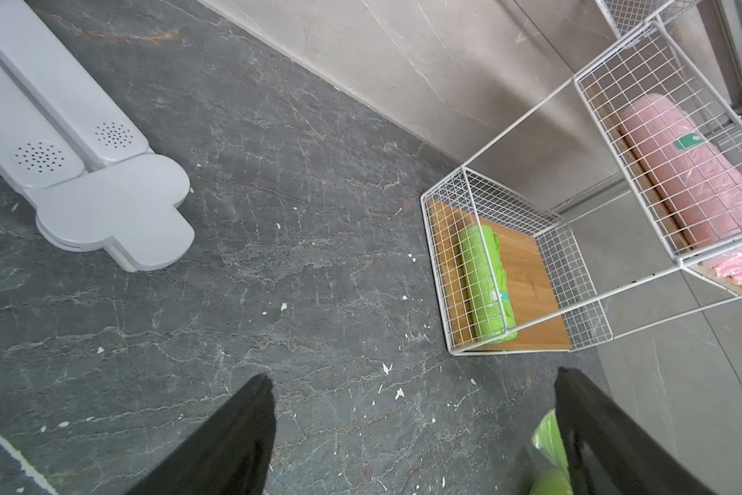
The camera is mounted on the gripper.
Q1. If the gripper ignored the item closer to the image's top edge, which of the green roll near (x=491, y=309) or the outermost pink roll near (x=718, y=203) would it pick?
A1. The green roll.

Q2. Which is horizontally closer to the left edge of the image, the green roll near (x=491, y=309) or the outermost pink roll near (x=718, y=203)?
A2. The green roll.

Q3. From the camera's view, the green roll near (x=491, y=309) is on which side of the outermost pink roll near (x=718, y=203): right or left?
A3. Left.

